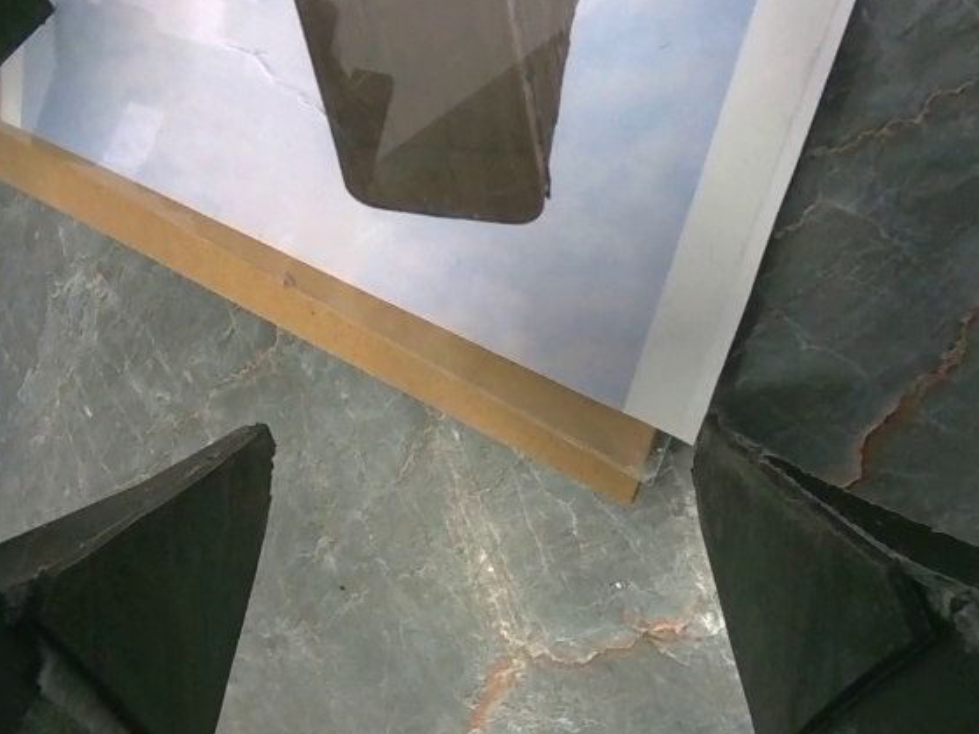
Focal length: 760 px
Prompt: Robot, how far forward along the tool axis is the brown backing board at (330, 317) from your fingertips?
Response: approximately 0.055 meters

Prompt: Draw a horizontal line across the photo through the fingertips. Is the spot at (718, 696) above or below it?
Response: below

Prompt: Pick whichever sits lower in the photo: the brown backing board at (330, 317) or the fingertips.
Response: the fingertips

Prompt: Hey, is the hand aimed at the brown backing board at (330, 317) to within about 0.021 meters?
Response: no

